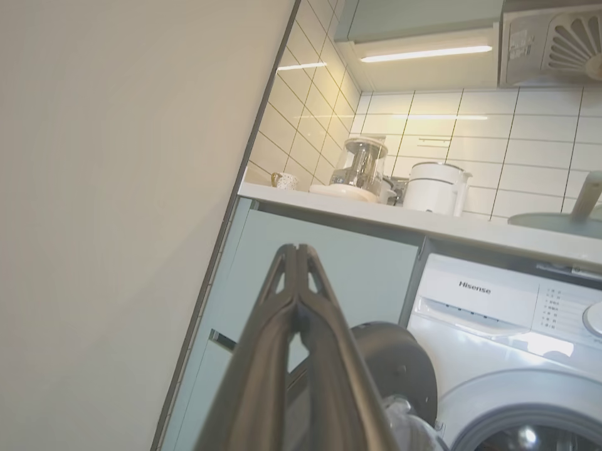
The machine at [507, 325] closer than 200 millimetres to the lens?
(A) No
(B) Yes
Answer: A
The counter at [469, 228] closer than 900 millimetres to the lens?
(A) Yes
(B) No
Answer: A
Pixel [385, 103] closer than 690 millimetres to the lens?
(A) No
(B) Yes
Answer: A
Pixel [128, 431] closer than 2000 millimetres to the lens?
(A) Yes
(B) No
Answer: A
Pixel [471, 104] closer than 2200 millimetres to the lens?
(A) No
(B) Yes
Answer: B
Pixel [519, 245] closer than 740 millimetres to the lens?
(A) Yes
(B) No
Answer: A
